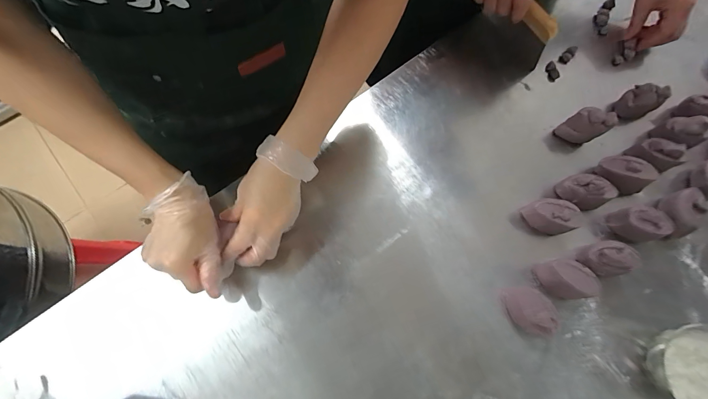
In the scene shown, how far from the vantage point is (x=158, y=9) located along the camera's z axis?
0.866 feet

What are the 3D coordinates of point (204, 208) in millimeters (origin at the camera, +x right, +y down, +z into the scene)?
(-171, 10, 365)

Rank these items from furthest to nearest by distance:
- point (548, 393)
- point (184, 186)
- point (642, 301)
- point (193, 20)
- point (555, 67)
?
1. point (555, 67)
2. point (642, 301)
3. point (548, 393)
4. point (184, 186)
5. point (193, 20)

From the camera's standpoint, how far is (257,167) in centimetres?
36.4

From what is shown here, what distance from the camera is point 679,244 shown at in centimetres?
45.4

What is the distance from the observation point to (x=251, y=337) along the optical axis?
397mm

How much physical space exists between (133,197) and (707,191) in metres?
1.62

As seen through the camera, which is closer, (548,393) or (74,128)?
(74,128)

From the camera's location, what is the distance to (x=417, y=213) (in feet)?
1.48

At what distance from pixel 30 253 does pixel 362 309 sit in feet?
2.13

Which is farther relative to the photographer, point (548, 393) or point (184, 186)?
point (548, 393)

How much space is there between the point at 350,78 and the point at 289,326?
1.008 ft

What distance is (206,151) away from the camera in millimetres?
493

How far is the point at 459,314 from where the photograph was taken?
1.367 ft

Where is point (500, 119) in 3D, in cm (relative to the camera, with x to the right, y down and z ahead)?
(24.3, -13.2, 52.7)

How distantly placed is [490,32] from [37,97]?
2.047 feet

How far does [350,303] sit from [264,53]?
333 mm

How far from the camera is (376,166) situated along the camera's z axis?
0.47 metres

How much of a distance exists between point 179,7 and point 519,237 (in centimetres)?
50.1

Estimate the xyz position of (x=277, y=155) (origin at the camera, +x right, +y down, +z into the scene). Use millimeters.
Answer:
(-87, -49, 361)

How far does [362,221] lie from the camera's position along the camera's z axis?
445 millimetres

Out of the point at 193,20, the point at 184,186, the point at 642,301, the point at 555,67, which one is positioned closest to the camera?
the point at 193,20

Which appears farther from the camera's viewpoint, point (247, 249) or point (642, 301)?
point (642, 301)
